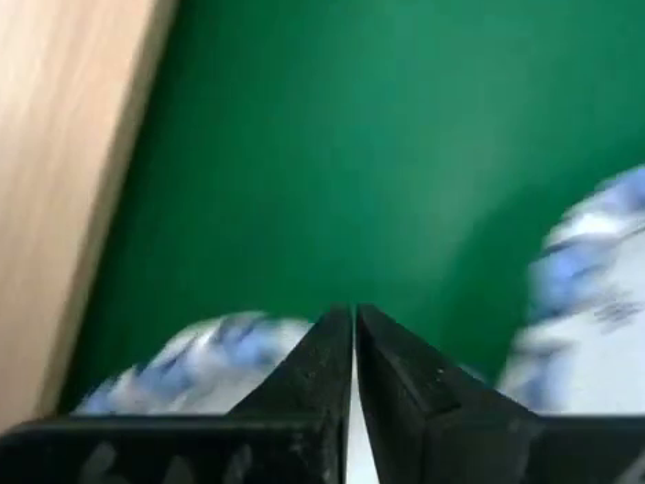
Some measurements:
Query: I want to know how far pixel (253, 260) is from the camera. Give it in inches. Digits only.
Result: 7.0
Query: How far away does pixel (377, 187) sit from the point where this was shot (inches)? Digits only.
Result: 7.0
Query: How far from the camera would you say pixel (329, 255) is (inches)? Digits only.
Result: 7.0
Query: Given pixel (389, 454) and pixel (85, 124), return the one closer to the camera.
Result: pixel (389, 454)
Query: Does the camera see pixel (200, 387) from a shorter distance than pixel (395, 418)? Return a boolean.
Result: false
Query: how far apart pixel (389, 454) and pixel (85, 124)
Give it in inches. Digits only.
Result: 4.9
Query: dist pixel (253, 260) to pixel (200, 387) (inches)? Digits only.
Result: 2.1
